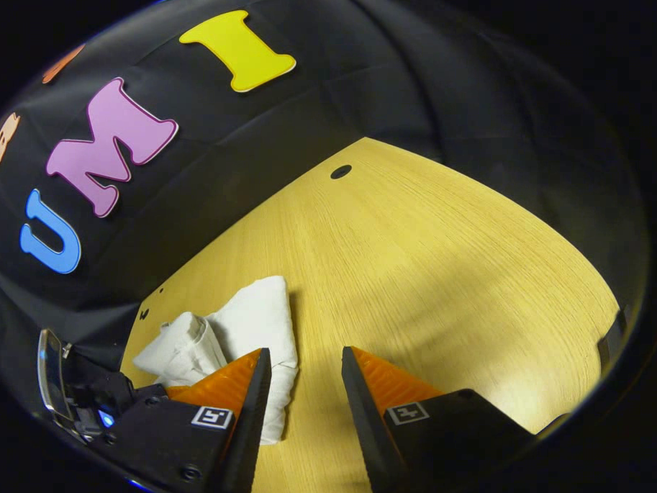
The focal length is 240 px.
In this picture, how far from the camera is the surface at x=398, y=142 in cm? around 59.9cm
What is the distance between the camera and the surface at x=443, y=248 in cm? around 24.8cm
What's the camera's distance to the surface at x=172, y=106 in cm? around 34.5cm
